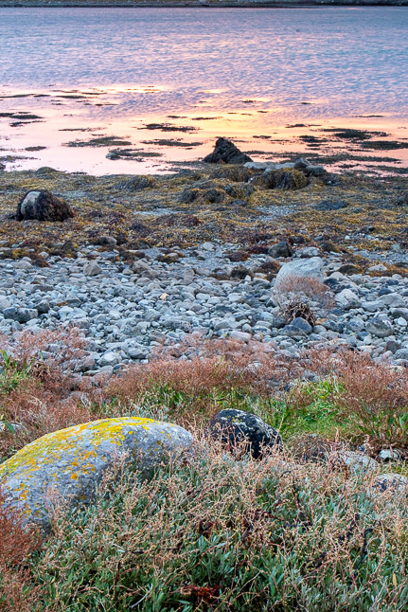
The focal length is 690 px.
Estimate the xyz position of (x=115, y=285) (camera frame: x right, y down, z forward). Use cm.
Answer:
(-139, -32, 1091)

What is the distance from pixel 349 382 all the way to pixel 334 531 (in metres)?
2.94

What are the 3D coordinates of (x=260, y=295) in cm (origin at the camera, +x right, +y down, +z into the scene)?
(86, -17, 1044)

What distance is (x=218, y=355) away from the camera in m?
7.14

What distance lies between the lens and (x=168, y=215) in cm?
1570

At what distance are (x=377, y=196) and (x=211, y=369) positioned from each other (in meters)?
12.4

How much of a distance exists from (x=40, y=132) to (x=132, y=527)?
25413mm

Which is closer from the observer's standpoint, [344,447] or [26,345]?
[344,447]

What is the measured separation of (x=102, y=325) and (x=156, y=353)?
64.0 inches

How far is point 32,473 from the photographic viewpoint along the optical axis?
391 cm

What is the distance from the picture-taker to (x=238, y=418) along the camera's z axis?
4976mm

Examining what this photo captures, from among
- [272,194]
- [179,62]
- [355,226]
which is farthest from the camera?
[179,62]

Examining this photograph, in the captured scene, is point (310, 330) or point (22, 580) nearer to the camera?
point (22, 580)

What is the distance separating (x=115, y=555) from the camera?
331 cm

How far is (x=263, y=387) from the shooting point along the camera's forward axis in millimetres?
6497

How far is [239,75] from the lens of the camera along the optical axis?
4783 centimetres

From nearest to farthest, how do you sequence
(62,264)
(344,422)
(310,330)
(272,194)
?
(344,422)
(310,330)
(62,264)
(272,194)

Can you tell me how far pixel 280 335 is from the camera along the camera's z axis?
28.3 feet

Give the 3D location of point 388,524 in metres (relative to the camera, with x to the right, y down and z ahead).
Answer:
(0.96, 1.13, 3.59)

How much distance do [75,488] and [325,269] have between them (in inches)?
333

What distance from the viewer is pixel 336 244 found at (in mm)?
13394

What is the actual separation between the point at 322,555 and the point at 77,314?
254 inches

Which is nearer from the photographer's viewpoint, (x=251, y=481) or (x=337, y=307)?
(x=251, y=481)
